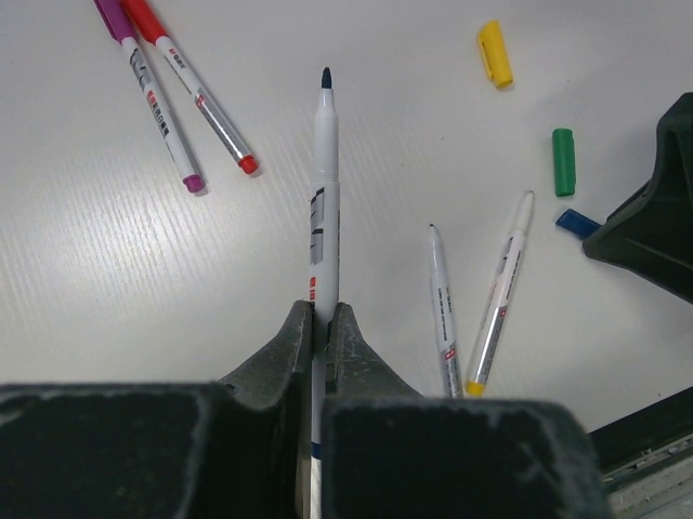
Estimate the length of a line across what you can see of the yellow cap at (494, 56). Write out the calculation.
Actual size ≈ 4.2 cm
Endpoints: (486, 24), (502, 88)
Size in the image = √((502 − 486)² + (88 − 24)²) = 66 px
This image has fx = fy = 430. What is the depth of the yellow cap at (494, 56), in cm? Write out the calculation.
Depth = focal length × actual size ÷ size in the image = 430 × 4.2 ÷ 66 = 27.4 cm
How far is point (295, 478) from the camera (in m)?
0.066
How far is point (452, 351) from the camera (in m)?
0.246
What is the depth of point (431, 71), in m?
0.271
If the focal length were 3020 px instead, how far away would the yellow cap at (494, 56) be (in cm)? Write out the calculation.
Depth = focal length × actual size ÷ size in the image = 3020 × 4.2 ÷ 66 = 192.2 cm
